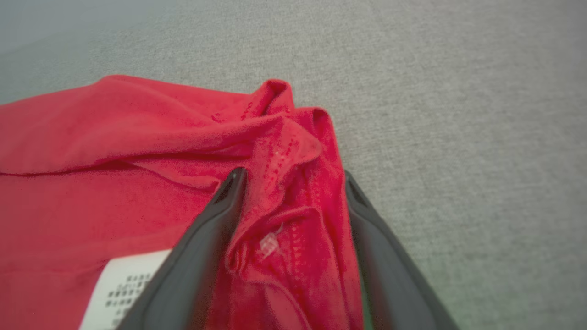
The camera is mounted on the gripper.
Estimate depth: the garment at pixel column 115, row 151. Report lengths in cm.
10.7 cm
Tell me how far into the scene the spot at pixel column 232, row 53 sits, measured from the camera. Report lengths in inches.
6.0 in
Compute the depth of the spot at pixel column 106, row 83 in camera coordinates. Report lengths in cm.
12.6 cm
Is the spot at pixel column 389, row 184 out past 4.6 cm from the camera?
yes
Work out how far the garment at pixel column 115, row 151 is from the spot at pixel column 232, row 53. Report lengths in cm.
9.4 cm
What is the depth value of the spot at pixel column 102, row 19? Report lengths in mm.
251 mm
